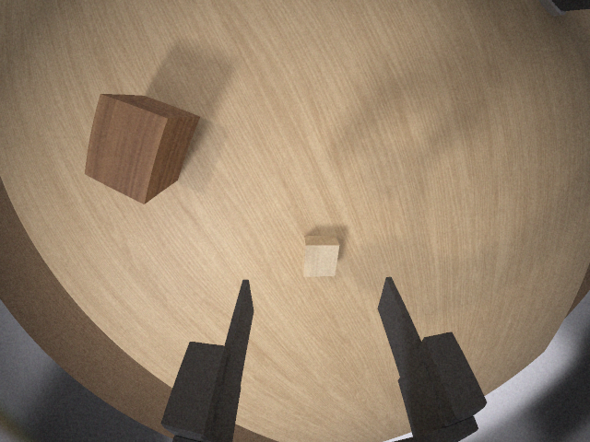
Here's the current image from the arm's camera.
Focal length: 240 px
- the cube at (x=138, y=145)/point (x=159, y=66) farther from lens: Point (x=159, y=66).
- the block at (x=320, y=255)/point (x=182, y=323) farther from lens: Point (x=182, y=323).
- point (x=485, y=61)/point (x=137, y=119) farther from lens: Point (x=485, y=61).
